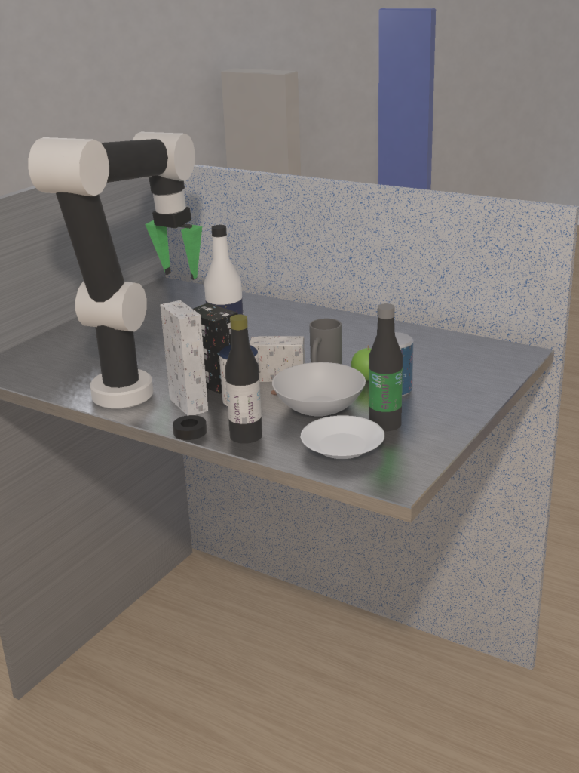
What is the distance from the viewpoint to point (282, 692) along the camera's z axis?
240.3 cm

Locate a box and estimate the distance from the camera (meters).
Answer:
[185,357], 1.757 meters

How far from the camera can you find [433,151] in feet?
18.800

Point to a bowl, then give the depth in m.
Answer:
(319, 387), 1.875 m

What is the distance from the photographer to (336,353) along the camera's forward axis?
6.308 ft

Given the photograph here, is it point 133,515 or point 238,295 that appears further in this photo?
point 133,515

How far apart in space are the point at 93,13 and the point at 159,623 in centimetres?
329.3

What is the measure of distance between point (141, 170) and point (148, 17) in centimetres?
336.4

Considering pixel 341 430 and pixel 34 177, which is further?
pixel 341 430

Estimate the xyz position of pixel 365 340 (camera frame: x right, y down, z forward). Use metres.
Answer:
(0.169, -0.102, 2.112)

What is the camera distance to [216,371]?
1.876 metres

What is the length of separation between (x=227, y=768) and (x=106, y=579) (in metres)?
0.662

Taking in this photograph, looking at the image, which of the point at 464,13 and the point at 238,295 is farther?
the point at 464,13

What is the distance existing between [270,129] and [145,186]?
2659mm

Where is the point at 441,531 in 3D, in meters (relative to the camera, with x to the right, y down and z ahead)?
(0.389, 0.371, 2.426)

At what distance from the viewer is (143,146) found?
1820 mm

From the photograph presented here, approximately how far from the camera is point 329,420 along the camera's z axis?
1.733 metres

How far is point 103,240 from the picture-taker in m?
1.702

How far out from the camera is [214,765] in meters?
2.201
